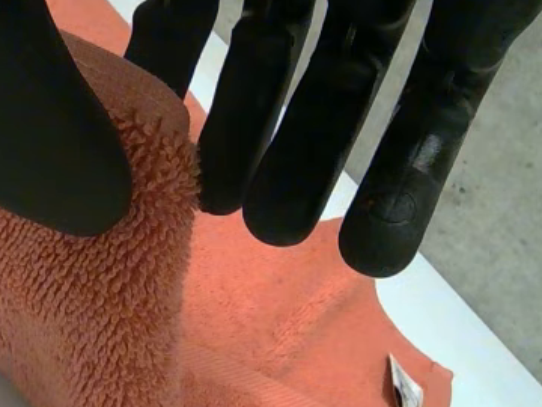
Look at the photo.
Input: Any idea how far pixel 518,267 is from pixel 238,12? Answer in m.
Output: Close to 0.436 m.
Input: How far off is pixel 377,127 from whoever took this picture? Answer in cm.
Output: Depth: 69.9 cm.
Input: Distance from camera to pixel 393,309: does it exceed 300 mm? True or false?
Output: true
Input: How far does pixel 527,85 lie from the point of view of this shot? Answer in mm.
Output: Depth: 639 mm.
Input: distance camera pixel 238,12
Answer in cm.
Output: Its depth is about 75.4 cm.
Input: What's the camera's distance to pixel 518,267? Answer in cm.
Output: Roughly 64.9 cm from the viewpoint.
